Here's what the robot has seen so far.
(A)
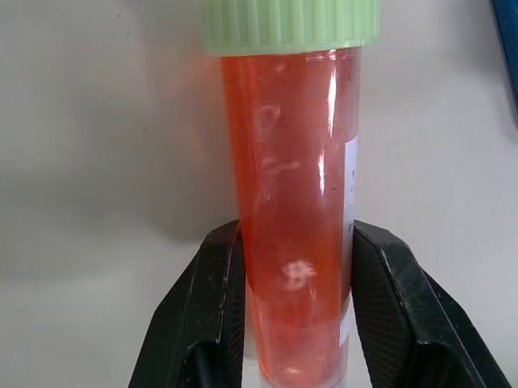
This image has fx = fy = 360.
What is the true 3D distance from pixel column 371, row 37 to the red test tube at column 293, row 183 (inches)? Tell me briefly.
Roughly 1.5 inches in a straight line.
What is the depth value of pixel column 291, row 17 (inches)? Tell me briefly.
2.6 inches, roughly.
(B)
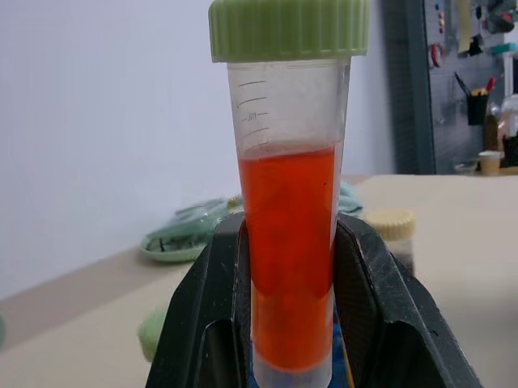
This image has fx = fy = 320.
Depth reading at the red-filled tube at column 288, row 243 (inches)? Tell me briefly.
Close to 3.1 inches.
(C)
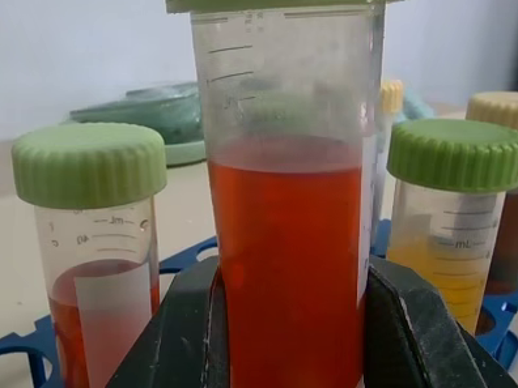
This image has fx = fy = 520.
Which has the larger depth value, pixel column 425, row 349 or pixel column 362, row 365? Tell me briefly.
pixel column 362, row 365
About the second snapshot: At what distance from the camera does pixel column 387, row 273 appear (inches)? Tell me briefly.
It's roughly 2.6 inches from the lens.
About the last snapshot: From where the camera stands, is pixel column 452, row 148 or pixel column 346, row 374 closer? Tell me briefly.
Pixel column 346, row 374 is closer.
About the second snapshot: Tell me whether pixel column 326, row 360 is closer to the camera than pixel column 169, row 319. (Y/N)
N
